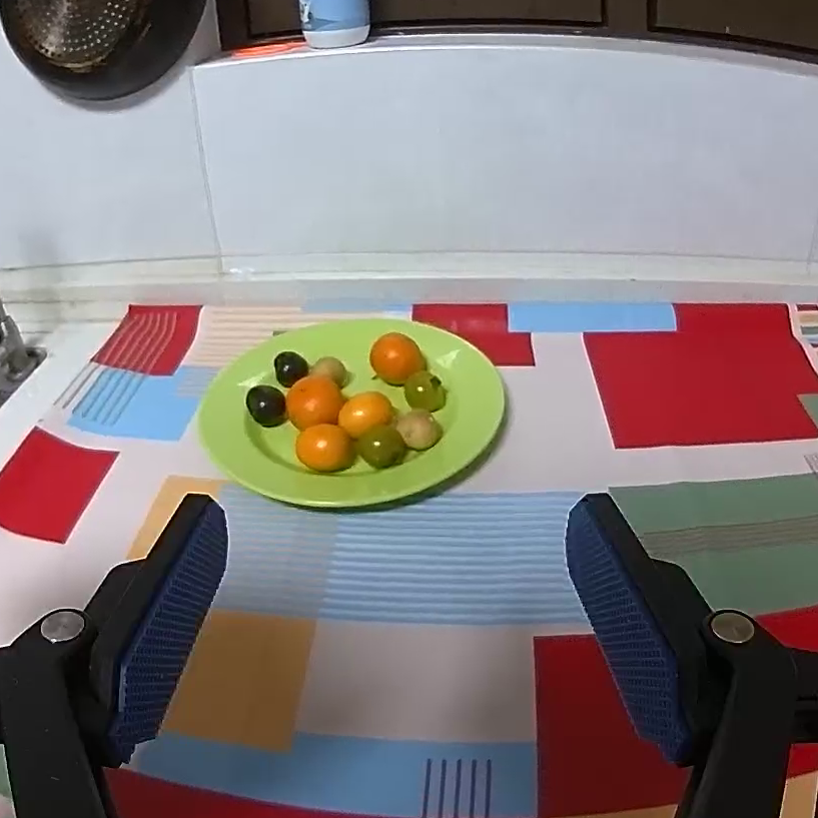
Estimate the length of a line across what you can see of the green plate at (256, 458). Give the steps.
Actual size ≈ 21.5 cm
Opposite edges: (199, 424), (504, 404)
Size in pixels = √((504 − 199)² + (424 − 404)²) = 306 px
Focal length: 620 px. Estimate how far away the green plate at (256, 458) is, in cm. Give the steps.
Distance from the camera = focal length × actual size / size in pixels = 620 × 21.5 / 306 = 43.6 cm
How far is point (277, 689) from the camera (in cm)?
26.1
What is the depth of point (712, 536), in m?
0.323
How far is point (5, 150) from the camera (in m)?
0.535
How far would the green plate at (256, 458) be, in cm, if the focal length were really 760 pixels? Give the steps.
Distance from the camera = focal length × actual size / size in pixels = 760 × 21.5 / 306 = 53.4 cm
